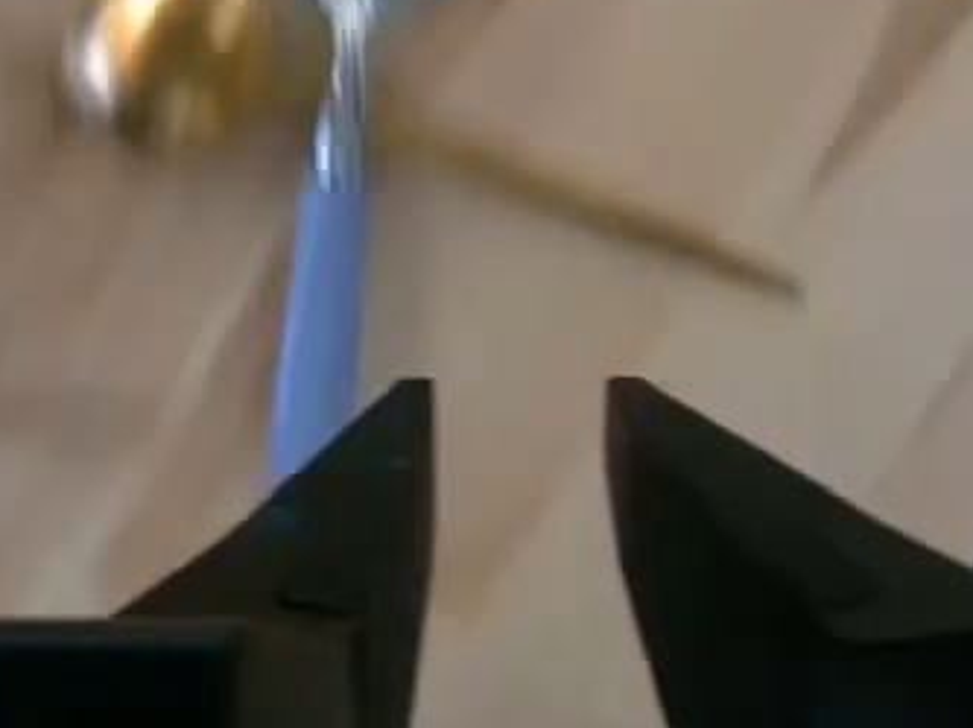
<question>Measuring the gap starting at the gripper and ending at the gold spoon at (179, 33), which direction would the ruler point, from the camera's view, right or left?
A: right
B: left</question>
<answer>B: left</answer>
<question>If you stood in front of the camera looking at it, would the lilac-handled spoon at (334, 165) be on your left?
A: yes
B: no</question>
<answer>B: no</answer>
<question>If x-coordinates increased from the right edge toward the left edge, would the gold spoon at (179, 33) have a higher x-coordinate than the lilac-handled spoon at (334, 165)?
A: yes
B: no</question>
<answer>A: yes</answer>
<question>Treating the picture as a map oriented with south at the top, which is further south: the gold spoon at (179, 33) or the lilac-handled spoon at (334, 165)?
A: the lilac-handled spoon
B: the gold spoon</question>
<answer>B: the gold spoon</answer>
